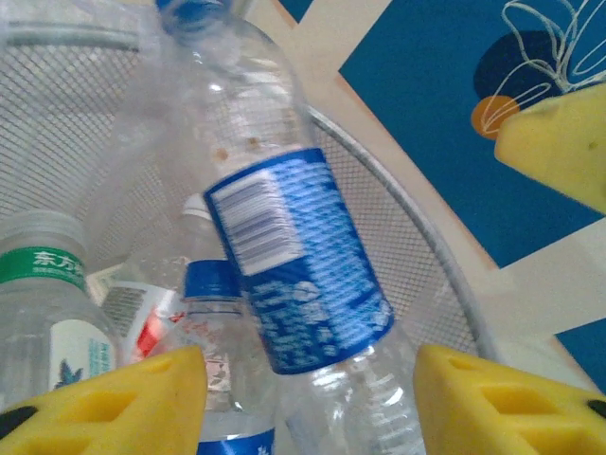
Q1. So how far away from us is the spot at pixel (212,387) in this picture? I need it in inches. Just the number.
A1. 6.1

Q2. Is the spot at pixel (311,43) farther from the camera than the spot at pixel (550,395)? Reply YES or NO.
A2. YES

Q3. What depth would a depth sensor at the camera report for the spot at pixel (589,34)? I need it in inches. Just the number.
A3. 16.9

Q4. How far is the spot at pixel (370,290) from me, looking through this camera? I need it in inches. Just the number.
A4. 5.8

